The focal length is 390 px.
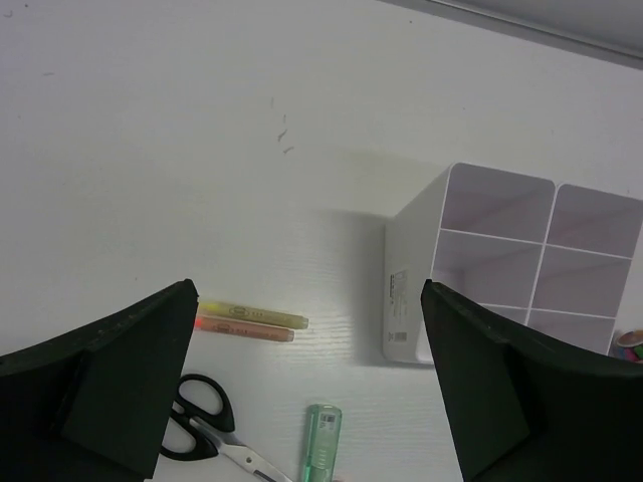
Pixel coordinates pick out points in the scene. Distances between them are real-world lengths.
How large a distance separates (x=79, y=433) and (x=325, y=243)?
0.317 meters

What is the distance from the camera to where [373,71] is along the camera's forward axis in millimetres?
465

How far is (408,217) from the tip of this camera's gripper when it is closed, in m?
0.225

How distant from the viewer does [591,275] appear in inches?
14.71

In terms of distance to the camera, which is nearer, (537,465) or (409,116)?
(537,465)

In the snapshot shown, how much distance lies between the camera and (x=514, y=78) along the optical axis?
529 mm

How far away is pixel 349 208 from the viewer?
40.8 centimetres

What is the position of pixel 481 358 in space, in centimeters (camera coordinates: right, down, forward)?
(3.8, 2.8, 9.4)

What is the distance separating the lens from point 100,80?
37.4cm

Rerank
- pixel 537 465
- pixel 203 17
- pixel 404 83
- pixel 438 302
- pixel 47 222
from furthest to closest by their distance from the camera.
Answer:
pixel 404 83 > pixel 203 17 > pixel 47 222 > pixel 438 302 > pixel 537 465

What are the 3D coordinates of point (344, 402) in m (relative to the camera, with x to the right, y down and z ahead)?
(0.017, 0.145, 0.354)

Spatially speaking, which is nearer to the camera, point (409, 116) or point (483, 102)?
point (409, 116)

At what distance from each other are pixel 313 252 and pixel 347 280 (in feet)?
0.140

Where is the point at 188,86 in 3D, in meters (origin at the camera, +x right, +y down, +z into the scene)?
(-0.139, -0.157, 0.396)

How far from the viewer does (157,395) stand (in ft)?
0.377

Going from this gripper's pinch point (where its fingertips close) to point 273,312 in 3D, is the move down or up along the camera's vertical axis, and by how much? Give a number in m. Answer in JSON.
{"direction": "down", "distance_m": 0.046}

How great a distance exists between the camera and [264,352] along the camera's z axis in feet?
1.139

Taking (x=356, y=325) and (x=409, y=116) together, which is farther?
(x=409, y=116)

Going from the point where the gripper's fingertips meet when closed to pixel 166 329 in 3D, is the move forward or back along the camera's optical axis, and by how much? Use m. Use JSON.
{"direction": "back", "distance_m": 0.028}

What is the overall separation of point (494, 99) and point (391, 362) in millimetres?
362

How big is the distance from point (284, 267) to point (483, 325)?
0.287m

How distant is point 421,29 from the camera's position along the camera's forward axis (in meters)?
0.506

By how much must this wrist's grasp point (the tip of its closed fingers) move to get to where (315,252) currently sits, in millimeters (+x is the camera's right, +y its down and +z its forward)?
(-3, -8, 236)

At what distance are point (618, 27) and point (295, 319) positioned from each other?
0.690 meters

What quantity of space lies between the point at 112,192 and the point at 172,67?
14.6cm

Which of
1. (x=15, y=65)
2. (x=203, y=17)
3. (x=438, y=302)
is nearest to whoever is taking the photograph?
(x=438, y=302)

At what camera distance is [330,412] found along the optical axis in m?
0.336
